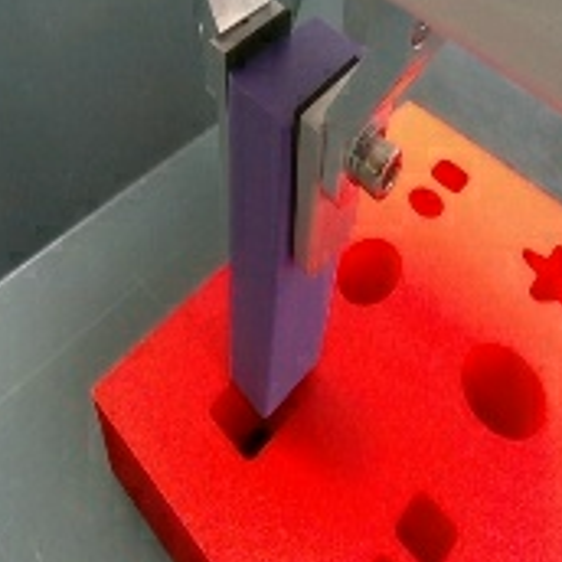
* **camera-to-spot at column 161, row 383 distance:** 0.20m
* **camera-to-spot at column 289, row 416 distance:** 0.20m
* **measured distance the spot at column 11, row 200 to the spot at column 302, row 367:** 0.19m
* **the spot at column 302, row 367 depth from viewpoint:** 0.19m
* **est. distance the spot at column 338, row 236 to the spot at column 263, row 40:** 0.05m
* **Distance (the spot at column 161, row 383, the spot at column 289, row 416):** 0.05m
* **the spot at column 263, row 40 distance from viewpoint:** 0.13m
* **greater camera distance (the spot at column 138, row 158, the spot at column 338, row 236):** the spot at column 138, row 158
